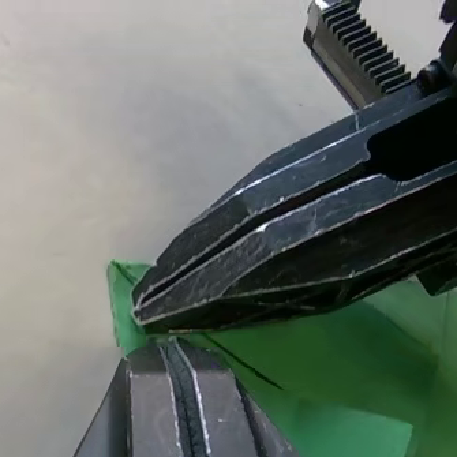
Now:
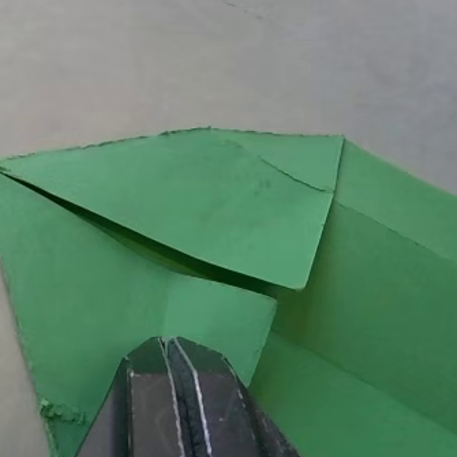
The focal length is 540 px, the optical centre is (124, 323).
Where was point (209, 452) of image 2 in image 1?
on the gripper
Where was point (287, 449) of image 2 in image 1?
on the gripper
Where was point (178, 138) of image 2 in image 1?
hidden
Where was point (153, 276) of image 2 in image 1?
hidden
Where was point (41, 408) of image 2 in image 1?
out of view
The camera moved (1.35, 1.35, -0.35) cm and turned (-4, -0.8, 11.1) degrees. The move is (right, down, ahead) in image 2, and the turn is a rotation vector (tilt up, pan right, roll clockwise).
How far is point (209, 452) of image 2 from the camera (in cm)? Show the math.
In image 1: it moves with the camera, so can't triangulate
Depth by eye ≈ 6.4 cm
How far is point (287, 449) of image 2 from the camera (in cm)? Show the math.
In image 1: it moves with the camera, so can't triangulate
Depth by eye ≈ 6.8 cm
